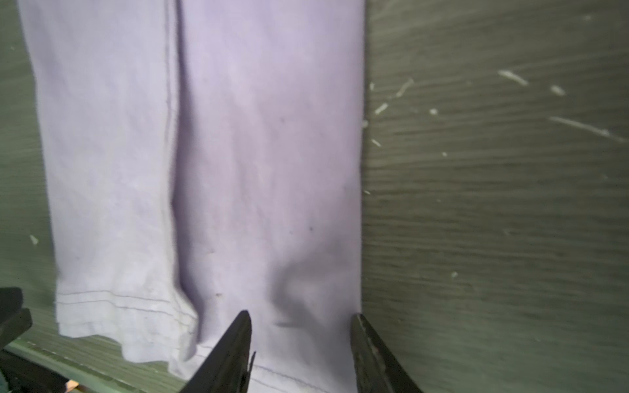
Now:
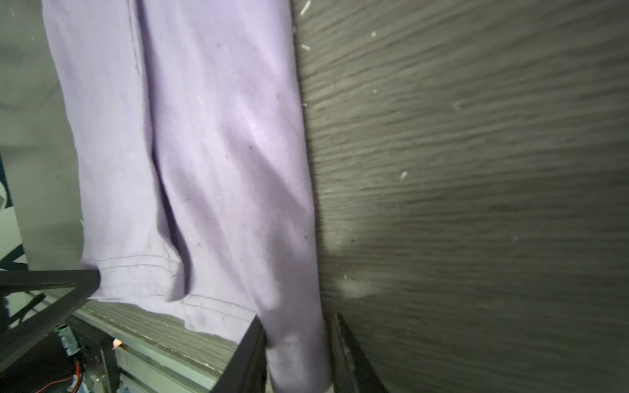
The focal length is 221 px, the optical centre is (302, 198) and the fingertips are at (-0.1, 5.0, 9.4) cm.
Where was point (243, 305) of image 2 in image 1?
[278, 371]
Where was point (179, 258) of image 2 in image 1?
[194, 313]
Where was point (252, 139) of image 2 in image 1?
[315, 222]
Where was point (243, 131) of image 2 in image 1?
[305, 213]
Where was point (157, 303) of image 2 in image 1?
[151, 354]
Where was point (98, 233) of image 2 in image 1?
[73, 262]
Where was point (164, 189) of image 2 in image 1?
[183, 237]
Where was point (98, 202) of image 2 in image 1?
[76, 226]
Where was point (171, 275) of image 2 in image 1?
[183, 329]
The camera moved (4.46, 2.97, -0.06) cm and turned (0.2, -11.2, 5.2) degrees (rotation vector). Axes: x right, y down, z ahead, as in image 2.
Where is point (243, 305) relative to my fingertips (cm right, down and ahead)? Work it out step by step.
In image 1: (278, 371)
Lens distortion: small
With the camera's turn undone = (278, 371) rotated by (-0.2, 11.2, -5.2) degrees = (337, 373)
Shift in x = 337 - 243 = 94 px
Pixels from centre = 337 - 302 = 35 px
Depth = (focal length · move right - pixels from centre · move ahead) / shift = (221 · 4.46 - 35 · (-0.06)) / 94 = (985.66 - (-2.1)) / 94 = 987.76 / 94 = 10.5 cm
Right of the camera ≈ -2.8 cm
Down from the camera ≈ 4.8 cm
Offset = (right, down, depth) - fingertips = (-2.8, 4.8, 10.5) - (-0.1, 5.0, 9.4) = (-2.7, -0.2, 1.1) cm
Would the fingertips close on that exact spot? maybe
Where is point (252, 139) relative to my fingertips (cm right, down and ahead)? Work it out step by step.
In image 1: (315, 222)
Lens distortion: small
With the camera's turn undone = (315, 222) rotated by (-0.2, 11.2, -5.2) degrees = (362, 220)
Shift in x = 362 - 252 = 110 px
Pixels from centre = 362 - 302 = 60 px
Depth = (focal length · move right - pixels from centre · move ahead) / shift = (221 · 4.46 - 60 · (-0.06)) / 110 = (985.66 - (-3.6)) / 110 = 989.26 / 110 = 9.0 cm
Right of the camera = (x - centre x) · depth / focal length = (252 - 302) · 9.0 / 221 = -2.0 cm
Down from the camera = (y - centre y) · depth / focal length = (139 - 198) · 9.0 / 221 = -2.4 cm
Offset = (right, down, depth) - fingertips = (-2.0, -2.4, 9.0) - (-0.1, 5.0, 9.4) = (-1.9, -7.4, -0.4) cm
Would the fingertips close on that exact spot? no
